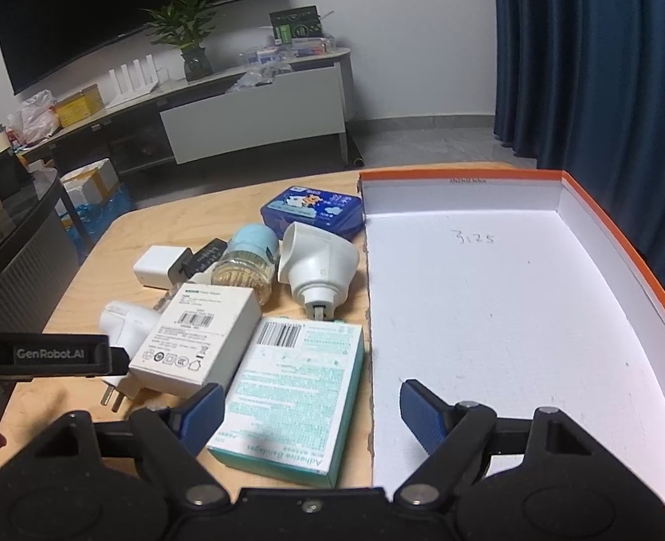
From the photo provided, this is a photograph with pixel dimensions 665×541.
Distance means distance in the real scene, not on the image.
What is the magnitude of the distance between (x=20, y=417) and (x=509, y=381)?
0.385 metres

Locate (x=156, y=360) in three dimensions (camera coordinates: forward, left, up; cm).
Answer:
(18.7, 9.9, -4.9)

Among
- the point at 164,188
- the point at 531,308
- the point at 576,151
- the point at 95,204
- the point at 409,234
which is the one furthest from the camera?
the point at 164,188

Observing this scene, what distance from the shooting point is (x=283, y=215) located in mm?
340

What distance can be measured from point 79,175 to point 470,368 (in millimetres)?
1415

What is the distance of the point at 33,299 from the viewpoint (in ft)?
1.610

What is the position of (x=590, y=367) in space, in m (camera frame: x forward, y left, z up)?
(0.202, -0.179, -0.062)

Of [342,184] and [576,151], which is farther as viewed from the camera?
[576,151]

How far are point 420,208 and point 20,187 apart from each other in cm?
81.7

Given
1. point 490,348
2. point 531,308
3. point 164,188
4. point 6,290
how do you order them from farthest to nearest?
point 164,188 → point 6,290 → point 531,308 → point 490,348

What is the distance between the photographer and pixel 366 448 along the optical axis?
0.188m

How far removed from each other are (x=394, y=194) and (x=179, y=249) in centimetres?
21.3

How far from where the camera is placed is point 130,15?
1.075 m

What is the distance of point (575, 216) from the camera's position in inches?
12.17

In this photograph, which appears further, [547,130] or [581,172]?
[547,130]

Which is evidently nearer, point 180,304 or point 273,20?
point 180,304

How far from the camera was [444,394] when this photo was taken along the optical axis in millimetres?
207

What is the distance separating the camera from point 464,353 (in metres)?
0.229

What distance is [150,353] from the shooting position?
192mm

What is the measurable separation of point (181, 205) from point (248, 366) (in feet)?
1.081

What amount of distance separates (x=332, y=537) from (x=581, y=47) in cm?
133.5

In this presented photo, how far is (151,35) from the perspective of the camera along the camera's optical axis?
1.183 m

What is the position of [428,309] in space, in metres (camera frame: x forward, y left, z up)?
(0.263, -0.070, -0.028)
